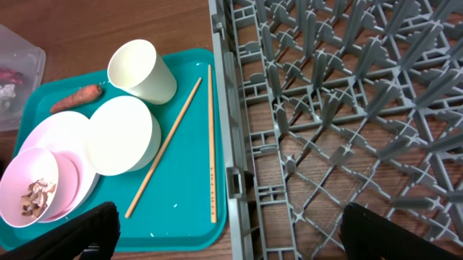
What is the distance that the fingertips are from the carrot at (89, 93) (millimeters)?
413
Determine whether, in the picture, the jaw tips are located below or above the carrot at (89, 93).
below
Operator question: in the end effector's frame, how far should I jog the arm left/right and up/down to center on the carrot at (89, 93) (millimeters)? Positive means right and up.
[-249, -43]
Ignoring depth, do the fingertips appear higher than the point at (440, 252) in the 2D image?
yes
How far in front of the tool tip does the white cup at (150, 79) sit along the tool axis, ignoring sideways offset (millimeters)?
249
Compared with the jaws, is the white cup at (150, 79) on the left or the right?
left
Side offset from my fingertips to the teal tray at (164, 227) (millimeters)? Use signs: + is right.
-92
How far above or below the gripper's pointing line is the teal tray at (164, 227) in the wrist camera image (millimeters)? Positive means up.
-192
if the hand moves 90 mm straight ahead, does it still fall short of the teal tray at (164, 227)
yes
